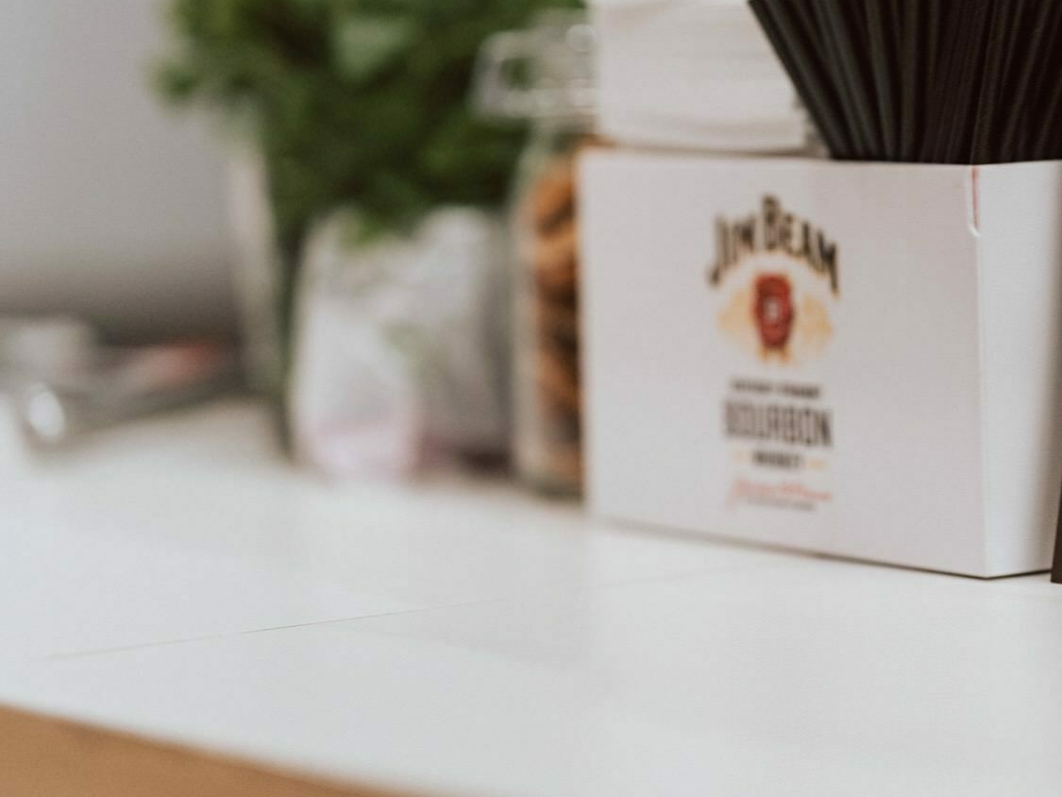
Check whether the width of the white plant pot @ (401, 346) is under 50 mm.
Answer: No.
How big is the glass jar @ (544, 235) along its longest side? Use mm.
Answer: End to end, the glass jar @ (544, 235) spans about 172 mm.
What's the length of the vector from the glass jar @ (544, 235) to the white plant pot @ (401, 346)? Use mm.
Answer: Taking depth into account, the glass jar @ (544, 235) and the white plant pot @ (401, 346) are 106 mm apart.
